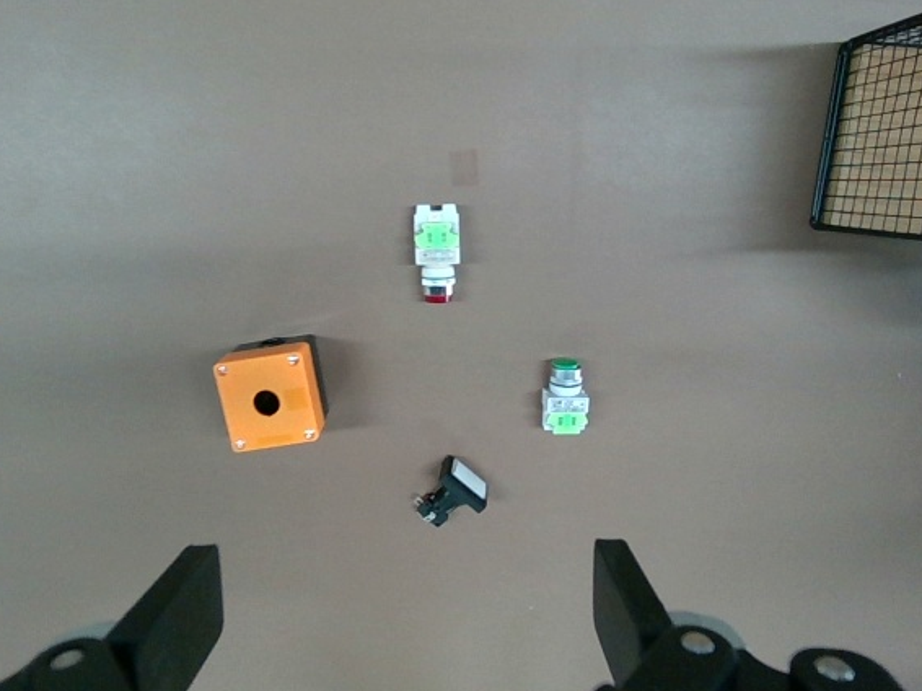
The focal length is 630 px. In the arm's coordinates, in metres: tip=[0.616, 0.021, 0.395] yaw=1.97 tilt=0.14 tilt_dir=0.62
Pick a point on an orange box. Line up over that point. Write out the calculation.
Orange box: at (271, 380)
Where the gripper would land: (425, 293)
Gap right in the image ≈ -0.126 m
Gap up in the image ≈ -0.062 m
Image right, in the arm's axes = (cos(yaw), sin(yaw)) = (cos(1.97), sin(1.97)) = (-0.389, 0.921)
Image up, in the arm's axes = (-sin(yaw), cos(yaw)) = (-0.921, -0.389)
Move = gap right * image right + gap up * image up = -0.126 * (-0.389, 0.921) + (-0.062) * (-0.921, -0.389) = (0.106, -0.092) m
Goal = tip + move = (0.616, 0.021) + (0.106, -0.092) = (0.722, -0.071) m
Length of the move = sqrt(0.106^2 + (-0.092)^2) = 0.140 m
Already lined up (within 0.02 m)? 0.140 >= 0.02, so no
